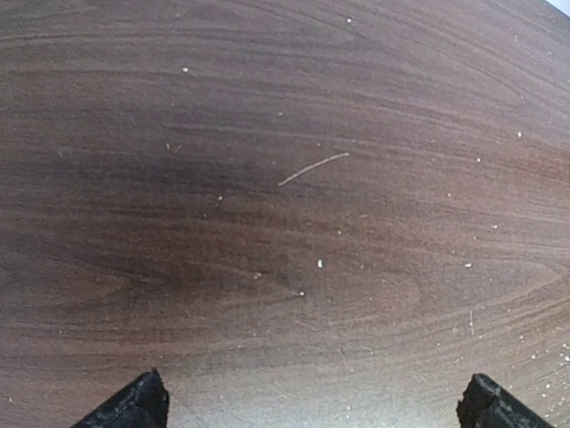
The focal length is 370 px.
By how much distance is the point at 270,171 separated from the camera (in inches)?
9.02

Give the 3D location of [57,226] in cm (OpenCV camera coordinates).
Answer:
(-13.1, 0.7, 18.7)

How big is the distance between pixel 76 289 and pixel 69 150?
83 millimetres

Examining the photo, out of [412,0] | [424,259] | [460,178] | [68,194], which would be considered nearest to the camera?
[68,194]

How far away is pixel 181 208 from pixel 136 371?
9.6cm

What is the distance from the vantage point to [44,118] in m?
0.20

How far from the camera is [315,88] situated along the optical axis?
25.2cm

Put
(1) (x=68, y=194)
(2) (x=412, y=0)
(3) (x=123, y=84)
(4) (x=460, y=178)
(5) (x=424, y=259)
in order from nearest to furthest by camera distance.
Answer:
(1) (x=68, y=194), (3) (x=123, y=84), (5) (x=424, y=259), (4) (x=460, y=178), (2) (x=412, y=0)

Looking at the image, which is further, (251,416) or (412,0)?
(412,0)

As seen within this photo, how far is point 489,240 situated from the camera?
0.876 ft

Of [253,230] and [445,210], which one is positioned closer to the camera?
[253,230]

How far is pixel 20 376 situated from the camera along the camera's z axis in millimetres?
161

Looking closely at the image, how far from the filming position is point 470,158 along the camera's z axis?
0.28 metres

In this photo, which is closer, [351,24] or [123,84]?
[123,84]

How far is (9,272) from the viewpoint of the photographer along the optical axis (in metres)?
0.17

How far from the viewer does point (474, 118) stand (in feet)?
0.96

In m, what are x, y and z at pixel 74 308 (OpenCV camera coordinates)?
(-0.118, 0.052, 0.180)

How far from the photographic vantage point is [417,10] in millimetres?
308

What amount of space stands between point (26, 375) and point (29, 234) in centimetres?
8.1

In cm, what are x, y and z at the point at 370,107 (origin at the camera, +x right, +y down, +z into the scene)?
(6.3, -7.9, 26.2)

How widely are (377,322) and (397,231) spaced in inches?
2.50

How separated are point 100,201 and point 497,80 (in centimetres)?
36.9

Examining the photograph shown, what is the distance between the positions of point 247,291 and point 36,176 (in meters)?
0.14
